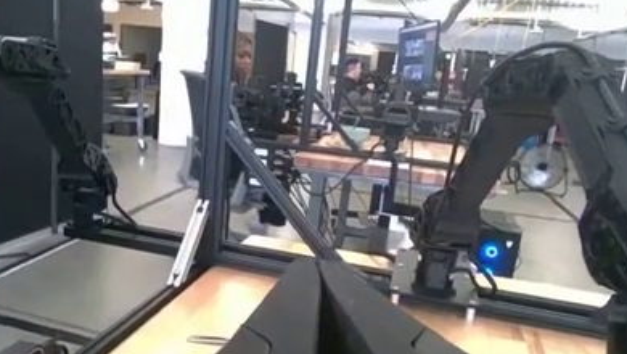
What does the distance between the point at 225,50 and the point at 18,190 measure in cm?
258.3

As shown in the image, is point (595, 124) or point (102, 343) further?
point (102, 343)

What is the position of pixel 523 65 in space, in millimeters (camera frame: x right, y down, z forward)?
(200, -107, 529)

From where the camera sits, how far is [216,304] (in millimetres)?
724

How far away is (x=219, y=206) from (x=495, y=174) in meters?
0.42

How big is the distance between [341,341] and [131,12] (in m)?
5.05

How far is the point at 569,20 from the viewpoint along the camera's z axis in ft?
14.27

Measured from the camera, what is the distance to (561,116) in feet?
1.52

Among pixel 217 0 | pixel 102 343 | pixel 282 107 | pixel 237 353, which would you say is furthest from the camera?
pixel 282 107

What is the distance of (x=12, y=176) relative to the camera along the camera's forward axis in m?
2.78

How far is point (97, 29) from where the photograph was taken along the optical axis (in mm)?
3247

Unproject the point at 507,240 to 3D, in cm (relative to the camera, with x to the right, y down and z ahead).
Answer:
(87.9, 29.4, 247.7)

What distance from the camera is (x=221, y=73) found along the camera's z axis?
0.80 meters

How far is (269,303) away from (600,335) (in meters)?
0.80

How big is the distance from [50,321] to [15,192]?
0.98 metres

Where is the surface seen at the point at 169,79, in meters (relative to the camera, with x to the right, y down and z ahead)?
(-1.306, -0.876, 4.644)

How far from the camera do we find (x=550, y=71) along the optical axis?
490 millimetres

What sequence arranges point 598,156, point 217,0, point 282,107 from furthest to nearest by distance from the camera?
point 282,107 → point 217,0 → point 598,156

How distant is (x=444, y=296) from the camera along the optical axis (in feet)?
2.58

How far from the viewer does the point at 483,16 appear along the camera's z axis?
4.42 meters

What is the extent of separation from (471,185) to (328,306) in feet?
2.09

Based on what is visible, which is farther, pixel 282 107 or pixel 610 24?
pixel 610 24

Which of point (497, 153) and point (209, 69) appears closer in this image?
point (497, 153)
